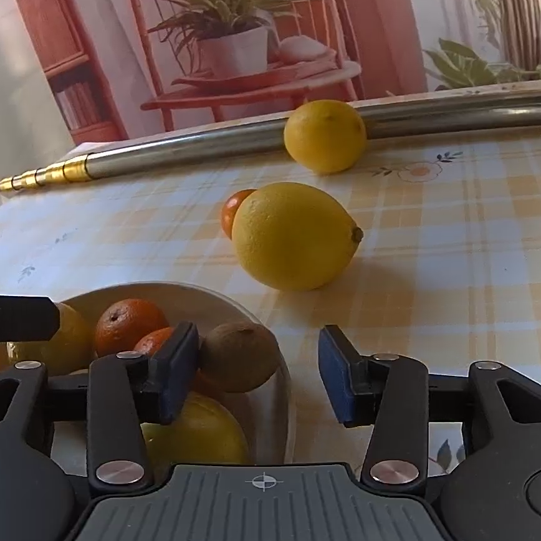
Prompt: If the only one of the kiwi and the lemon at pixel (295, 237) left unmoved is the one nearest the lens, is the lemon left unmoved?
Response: No

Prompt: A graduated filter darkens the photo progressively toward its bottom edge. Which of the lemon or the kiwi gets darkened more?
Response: The kiwi

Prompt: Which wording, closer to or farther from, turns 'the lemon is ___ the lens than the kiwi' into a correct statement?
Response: Farther from

